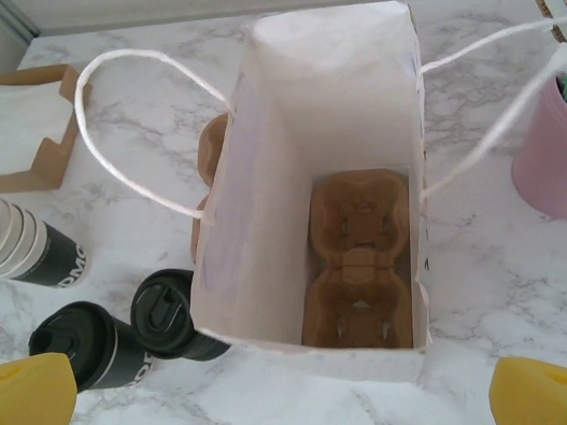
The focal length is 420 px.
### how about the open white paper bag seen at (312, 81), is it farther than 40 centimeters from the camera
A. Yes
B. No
B

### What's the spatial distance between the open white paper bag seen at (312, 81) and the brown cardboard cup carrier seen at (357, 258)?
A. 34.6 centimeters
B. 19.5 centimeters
B

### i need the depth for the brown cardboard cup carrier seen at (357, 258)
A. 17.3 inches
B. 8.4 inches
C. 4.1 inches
A

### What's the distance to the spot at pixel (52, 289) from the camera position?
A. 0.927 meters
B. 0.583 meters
B

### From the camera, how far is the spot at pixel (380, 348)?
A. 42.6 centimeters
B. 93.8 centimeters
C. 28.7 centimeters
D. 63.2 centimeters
A

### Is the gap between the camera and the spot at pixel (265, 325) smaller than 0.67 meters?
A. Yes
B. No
A

